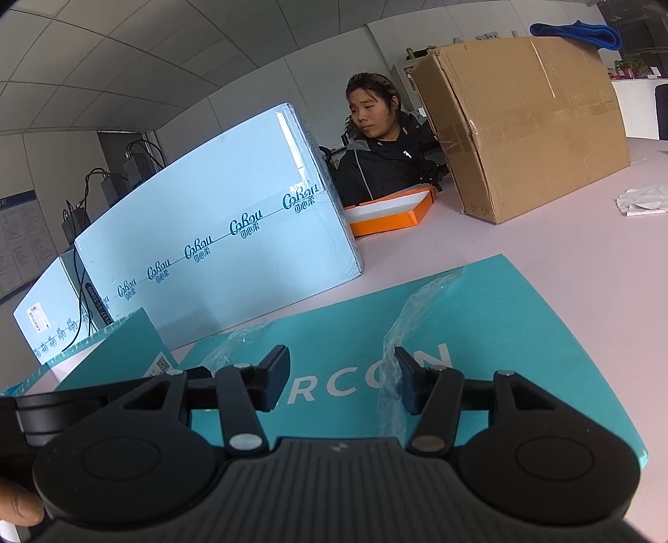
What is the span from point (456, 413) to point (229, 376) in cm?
6.5

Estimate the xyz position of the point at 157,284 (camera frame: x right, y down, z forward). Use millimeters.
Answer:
(-279, 10, 427)

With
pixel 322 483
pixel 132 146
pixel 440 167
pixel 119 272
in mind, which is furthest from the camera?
pixel 440 167

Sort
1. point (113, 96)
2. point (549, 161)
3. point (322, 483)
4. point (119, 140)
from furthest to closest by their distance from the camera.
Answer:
point (119, 140) → point (113, 96) → point (549, 161) → point (322, 483)

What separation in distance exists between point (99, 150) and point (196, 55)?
1423 mm

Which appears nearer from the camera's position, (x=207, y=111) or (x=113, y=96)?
(x=113, y=96)

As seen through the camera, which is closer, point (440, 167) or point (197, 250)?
point (197, 250)

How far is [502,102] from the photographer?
0.334 metres

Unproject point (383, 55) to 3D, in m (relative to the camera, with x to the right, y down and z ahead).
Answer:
(0.554, -2.652, 3.001)

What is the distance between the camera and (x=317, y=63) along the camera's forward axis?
3.135 m

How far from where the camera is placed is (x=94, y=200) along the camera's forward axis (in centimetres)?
222.0

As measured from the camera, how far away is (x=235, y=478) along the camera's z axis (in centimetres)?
4.4

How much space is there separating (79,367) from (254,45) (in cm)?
350.8

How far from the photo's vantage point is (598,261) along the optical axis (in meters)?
0.217

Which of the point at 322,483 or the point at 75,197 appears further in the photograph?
the point at 75,197

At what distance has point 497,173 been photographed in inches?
14.46

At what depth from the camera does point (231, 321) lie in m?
0.453

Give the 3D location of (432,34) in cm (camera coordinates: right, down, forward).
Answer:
(117.0, -299.5, 281.9)

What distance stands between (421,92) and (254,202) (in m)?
0.318

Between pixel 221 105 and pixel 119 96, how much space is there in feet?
4.954

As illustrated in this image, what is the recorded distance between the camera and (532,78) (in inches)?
12.65

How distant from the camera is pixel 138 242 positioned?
406mm

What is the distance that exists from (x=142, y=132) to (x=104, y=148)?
0.918 metres
